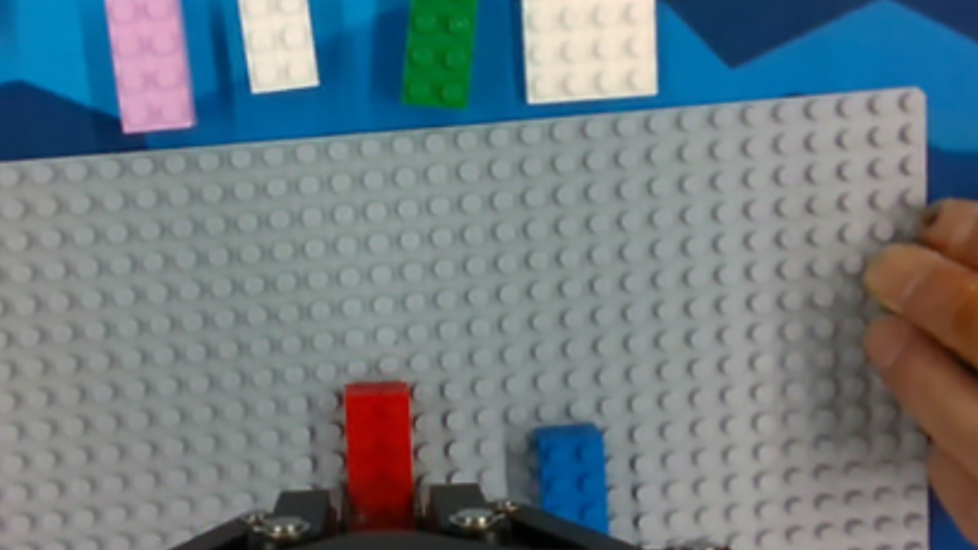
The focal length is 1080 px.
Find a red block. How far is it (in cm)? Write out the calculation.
Position in the image: (378, 435)
Edges: (346, 458), (411, 454)
Size in pixels = sqrt((411 - 346)^2 + (458 - 454)^2) = 65 px
True size: about 1.6 cm
Distance = focal length * true size / size in pixels = 1080 * 1.6 / 65 = 26.6 cm
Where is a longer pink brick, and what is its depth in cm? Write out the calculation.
Position in the image: (145, 15)
Edges: (112, 66), (186, 57)
Size in pixels = sqrt((186 - 112)^2 + (66 - 57)^2) = 75 px
True size: about 1.7 cm
Distance = focal length * true size / size in pixels = 1080 * 1.7 / 75 = 24.5 cm
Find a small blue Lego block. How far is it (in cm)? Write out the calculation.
Position in the image: (570, 452)
Edges: (539, 481), (604, 477)
Size in pixels = sqrt((604 - 539)^2 + (481 - 477)^2) = 65 px
True size: about 1.6 cm
Distance = focal length * true size / size in pixels = 1080 * 1.6 / 65 = 26.6 cm
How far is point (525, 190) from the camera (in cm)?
27.2
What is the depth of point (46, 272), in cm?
26.8
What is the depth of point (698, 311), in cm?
27.6
